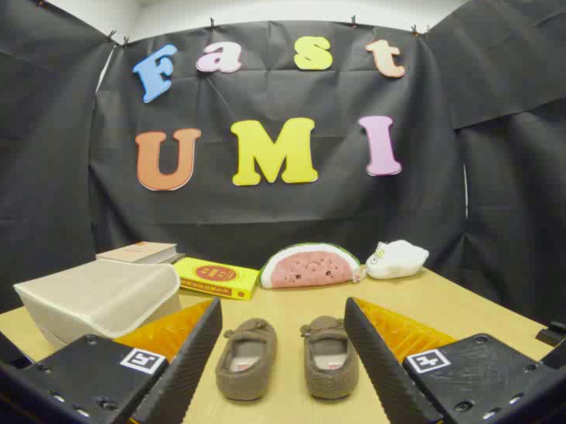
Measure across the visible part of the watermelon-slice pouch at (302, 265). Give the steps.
Actual size ≈ 28.8 cm
Opposite edges: (262, 268), (359, 261)
Apparent size = √((359 − 262)² + (268 − 261)²) = 97 px
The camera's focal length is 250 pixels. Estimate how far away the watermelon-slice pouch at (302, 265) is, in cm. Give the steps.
Distance from the camera = focal length × actual size / apparent size = 250 × 28.8 / 97 = 74.2 cm
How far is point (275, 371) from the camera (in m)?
0.30
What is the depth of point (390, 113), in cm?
104.6
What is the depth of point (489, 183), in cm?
83.0
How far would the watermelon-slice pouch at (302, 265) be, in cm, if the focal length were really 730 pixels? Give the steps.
Distance from the camera = focal length × actual size / apparent size = 730 × 28.8 / 97 = 216.7 cm
